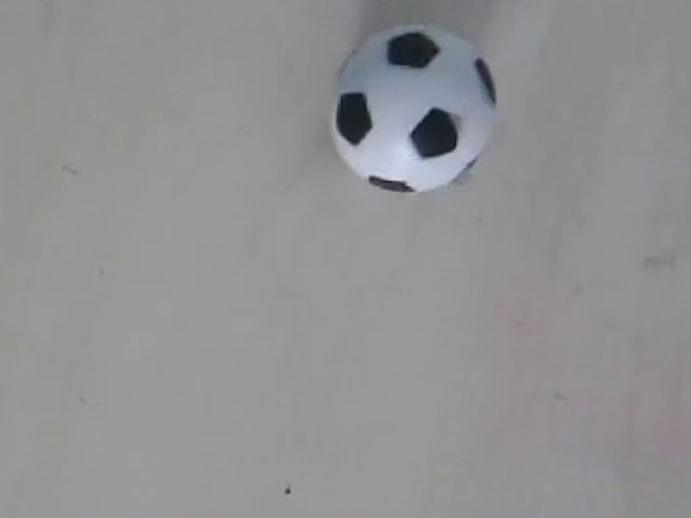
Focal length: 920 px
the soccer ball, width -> 1.3 inches.
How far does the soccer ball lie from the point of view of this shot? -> 7.2 inches.
